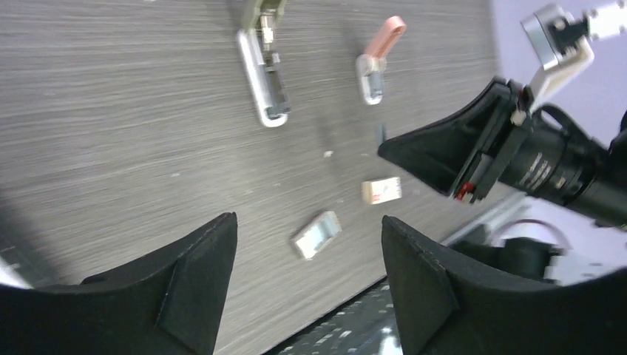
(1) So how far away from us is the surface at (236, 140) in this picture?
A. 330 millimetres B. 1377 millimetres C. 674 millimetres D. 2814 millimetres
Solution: A
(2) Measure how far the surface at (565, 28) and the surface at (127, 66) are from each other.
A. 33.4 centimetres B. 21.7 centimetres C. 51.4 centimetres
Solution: A
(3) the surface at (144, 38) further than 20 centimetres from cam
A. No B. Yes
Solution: B
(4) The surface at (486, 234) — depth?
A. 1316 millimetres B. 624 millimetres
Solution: B
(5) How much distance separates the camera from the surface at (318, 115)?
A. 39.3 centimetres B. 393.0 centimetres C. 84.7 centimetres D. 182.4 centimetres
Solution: A
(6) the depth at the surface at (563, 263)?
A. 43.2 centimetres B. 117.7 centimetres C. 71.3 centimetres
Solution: A
